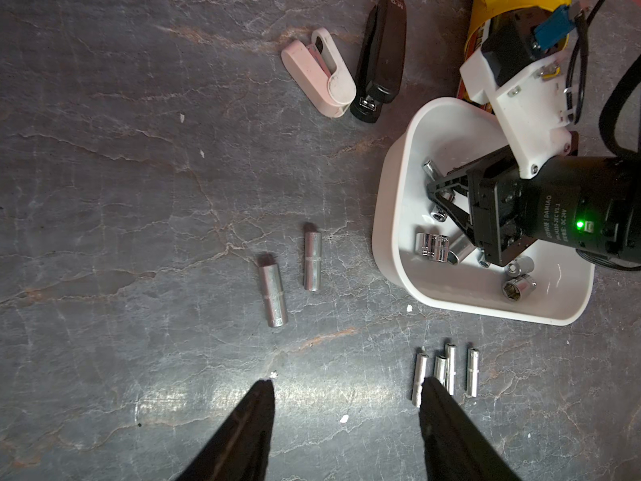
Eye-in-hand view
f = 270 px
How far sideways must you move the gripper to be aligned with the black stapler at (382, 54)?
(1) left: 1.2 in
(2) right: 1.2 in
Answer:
2
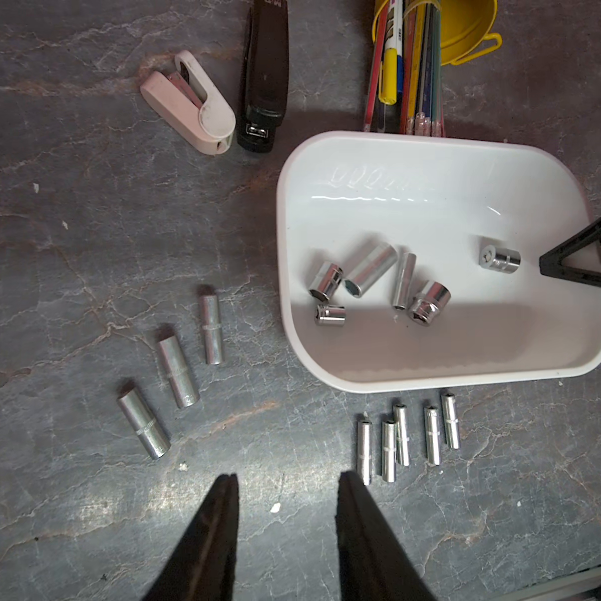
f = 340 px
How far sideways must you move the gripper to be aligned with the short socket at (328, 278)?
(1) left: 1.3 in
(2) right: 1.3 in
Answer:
2
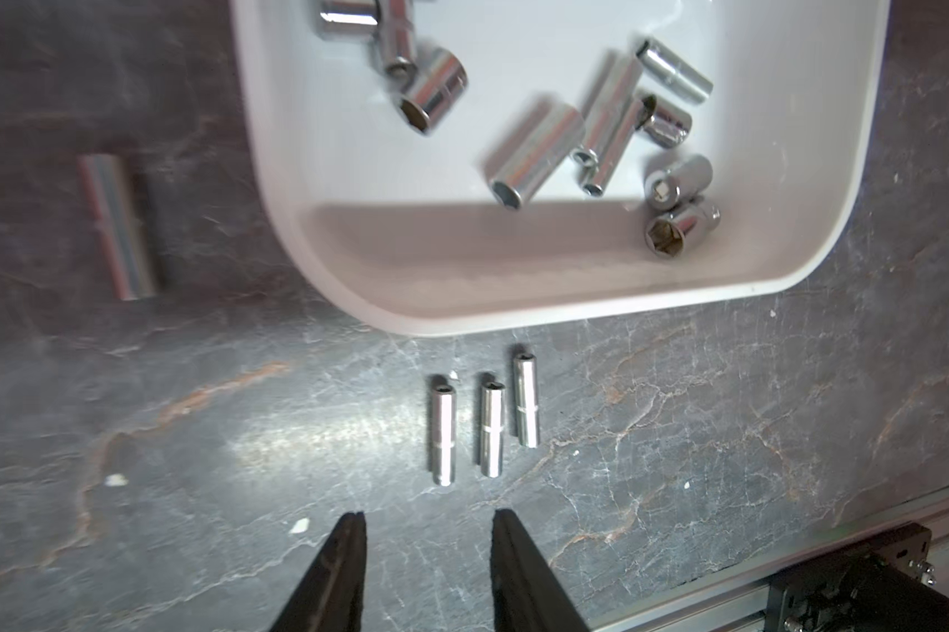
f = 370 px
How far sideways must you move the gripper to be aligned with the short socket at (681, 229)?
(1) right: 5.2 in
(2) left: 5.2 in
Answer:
1
